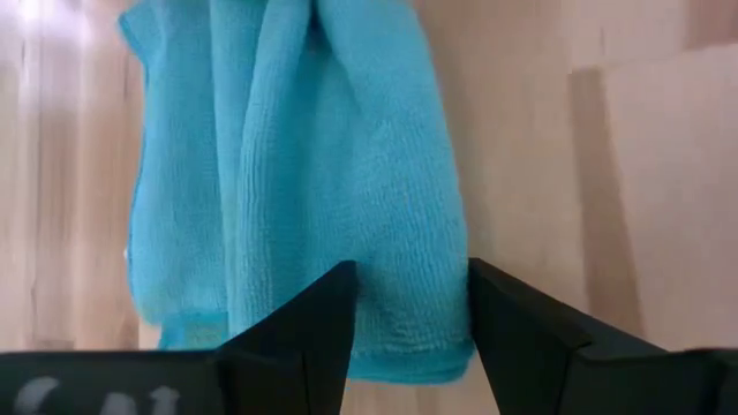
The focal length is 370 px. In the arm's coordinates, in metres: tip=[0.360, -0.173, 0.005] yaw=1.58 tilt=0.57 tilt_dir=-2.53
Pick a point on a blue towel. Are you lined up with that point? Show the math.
Blue towel: at (298, 172)
Going straight down, the gripper lands at: (406, 276)
Gap right in the image ≈ -0.036 m
Gap up in the image ≈ 0.033 m
Image right, in the arm's axes = (cos(yaw), sin(yaw)) = (cos(1.58), sin(1.58)) = (-0.009, 1.000)
Image up, in the arm's axes = (-sin(yaw), cos(yaw)) = (-1.000, -0.009)
Move = gap right · image right + gap up · image up = -0.036 · (-0.009, 1.000) + 0.033 · (-1.000, -0.009) = (-0.033, -0.036) m
Target = tip + move = (0.360, -0.173) + (-0.033, -0.036) = (0.327, -0.209) m
Distance to move = √((-0.033)² + (-0.036)²) = 0.049 m
Lined up (within 0.02 m)? 0.049 ≥ 0.02, so no
